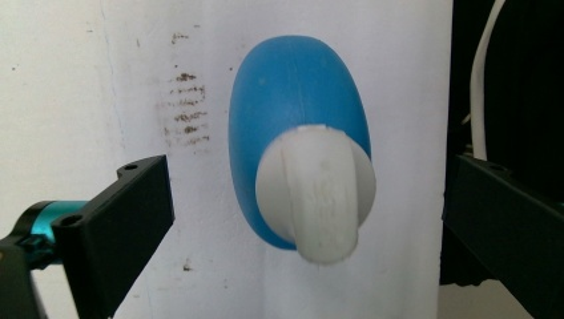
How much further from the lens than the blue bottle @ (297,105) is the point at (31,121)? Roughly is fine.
15 cm

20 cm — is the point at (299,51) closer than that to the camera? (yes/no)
yes

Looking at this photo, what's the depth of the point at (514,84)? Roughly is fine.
32 cm

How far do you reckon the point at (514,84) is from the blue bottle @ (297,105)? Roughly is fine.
35 cm

